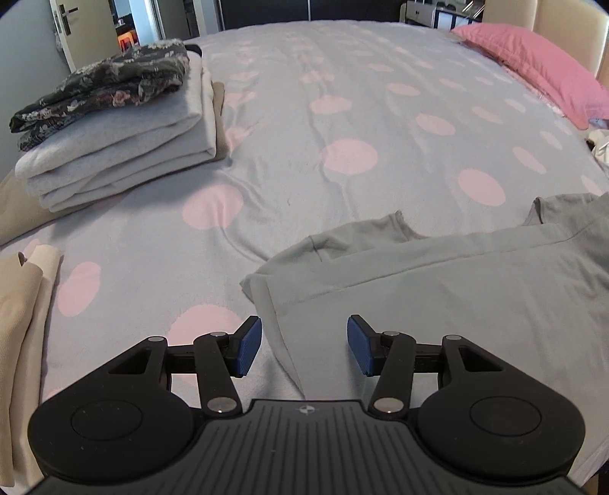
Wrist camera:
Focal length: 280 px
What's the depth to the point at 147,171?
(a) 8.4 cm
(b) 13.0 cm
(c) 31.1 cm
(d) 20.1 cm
(c)
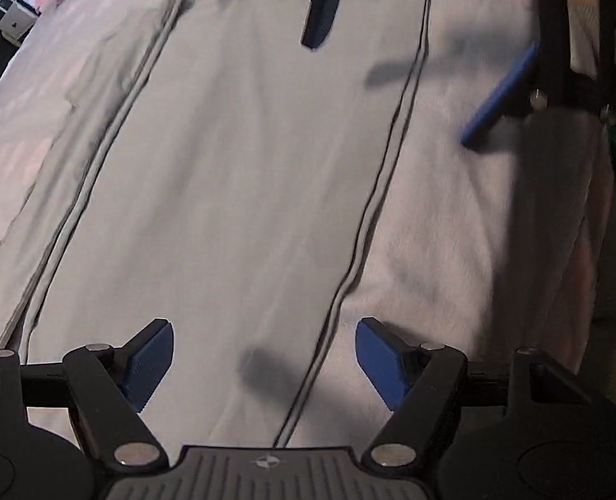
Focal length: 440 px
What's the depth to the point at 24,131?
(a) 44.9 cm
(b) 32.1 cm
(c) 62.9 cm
(c)
